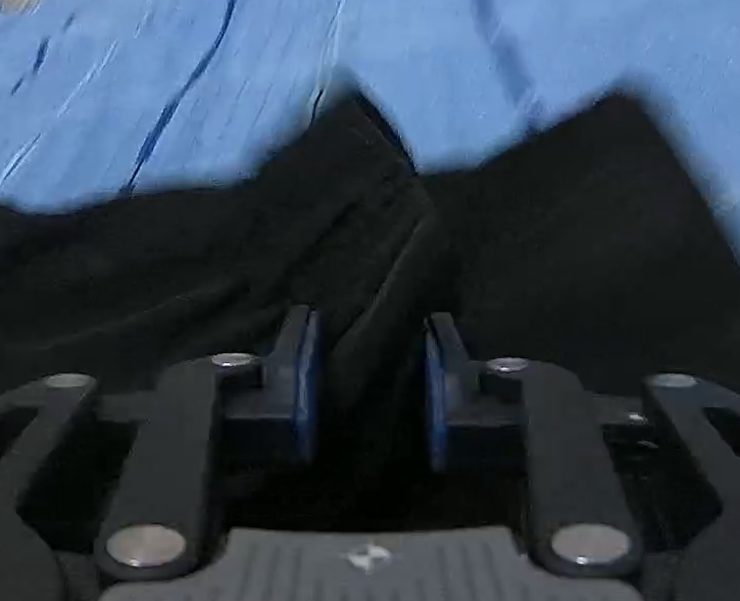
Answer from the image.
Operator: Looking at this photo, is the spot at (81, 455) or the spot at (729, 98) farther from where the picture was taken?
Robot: The spot at (729, 98).
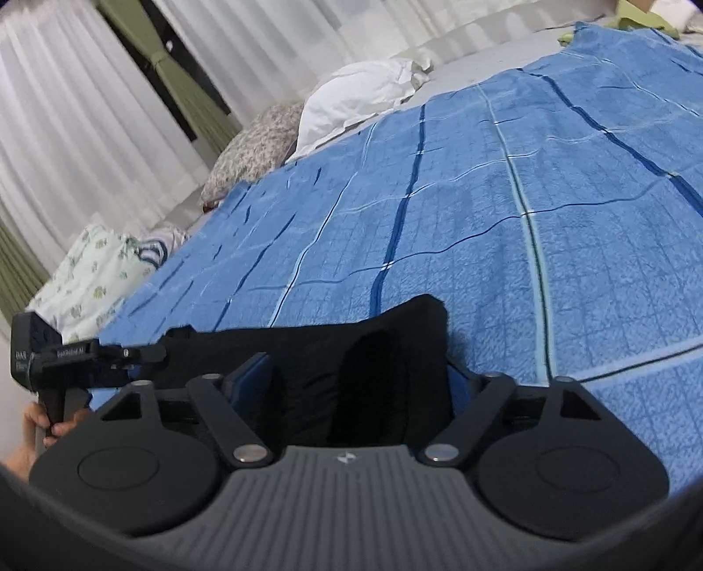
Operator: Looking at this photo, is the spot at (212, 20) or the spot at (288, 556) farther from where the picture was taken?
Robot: The spot at (212, 20).
